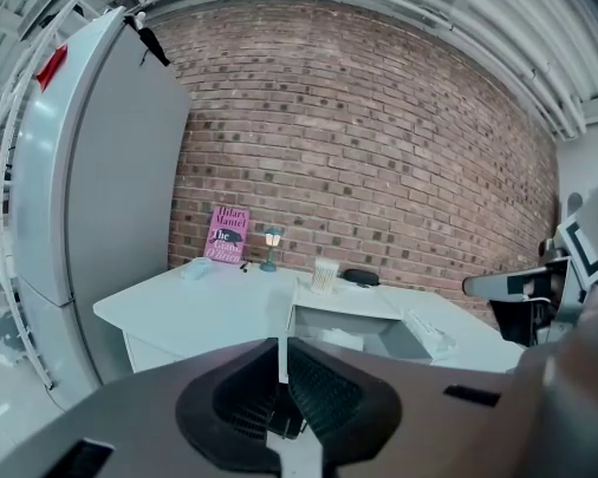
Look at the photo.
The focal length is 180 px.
Is the cup at (326,273) at less than 300 millimetres from the camera? (yes/no)
=> no
please estimate depth for the point at (196,112)
[millimeters] No need to be exact.
=> 718 millimetres
Please report the distance between the lens and the point at (275,194). [millimeters] No need to be exact.
=> 782 millimetres
Depth ordering question: the point at (337,372) in front of the point at (338,281) relative to the camera? (yes/no)
=> yes
Given 500 millimetres, is the point at (177,243) nearer the camera than that? (yes/no)
=> no
How much is the distance from the point at (275,194) to the cup at (326,273), in millimeters? No need to be exact.
=> 509 millimetres
